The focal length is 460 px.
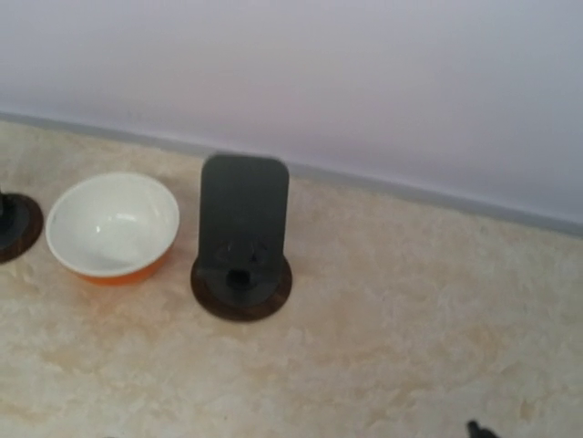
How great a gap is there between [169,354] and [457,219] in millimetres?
351

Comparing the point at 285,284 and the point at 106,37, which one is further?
the point at 106,37

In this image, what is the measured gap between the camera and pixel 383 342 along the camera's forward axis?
1.326ft

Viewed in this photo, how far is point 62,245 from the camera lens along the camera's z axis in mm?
375

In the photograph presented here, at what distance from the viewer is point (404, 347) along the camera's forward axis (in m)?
0.403

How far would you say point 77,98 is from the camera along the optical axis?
0.547m

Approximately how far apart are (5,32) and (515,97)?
591 millimetres

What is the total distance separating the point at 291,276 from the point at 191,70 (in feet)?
0.826

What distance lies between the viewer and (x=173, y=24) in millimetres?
460

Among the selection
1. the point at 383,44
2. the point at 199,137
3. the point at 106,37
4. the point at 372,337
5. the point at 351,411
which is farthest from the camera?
the point at 199,137

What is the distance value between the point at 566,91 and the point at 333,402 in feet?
1.280

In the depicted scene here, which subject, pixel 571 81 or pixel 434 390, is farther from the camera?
pixel 571 81

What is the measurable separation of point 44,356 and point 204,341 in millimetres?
136

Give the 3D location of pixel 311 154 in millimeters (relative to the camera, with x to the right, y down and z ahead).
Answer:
(29, -78, 557)

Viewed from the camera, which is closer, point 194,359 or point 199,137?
point 194,359

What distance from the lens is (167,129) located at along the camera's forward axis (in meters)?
0.563

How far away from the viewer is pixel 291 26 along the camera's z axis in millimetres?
445

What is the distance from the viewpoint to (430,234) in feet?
1.647

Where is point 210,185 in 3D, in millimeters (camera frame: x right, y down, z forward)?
(-58, -26, 353)

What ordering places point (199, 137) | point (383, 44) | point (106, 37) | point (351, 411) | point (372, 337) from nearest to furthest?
point (351, 411) < point (372, 337) < point (383, 44) < point (106, 37) < point (199, 137)

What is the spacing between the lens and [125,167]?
513mm

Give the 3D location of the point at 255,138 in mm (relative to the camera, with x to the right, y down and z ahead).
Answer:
(-38, -97, 553)

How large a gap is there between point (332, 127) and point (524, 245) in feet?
0.864
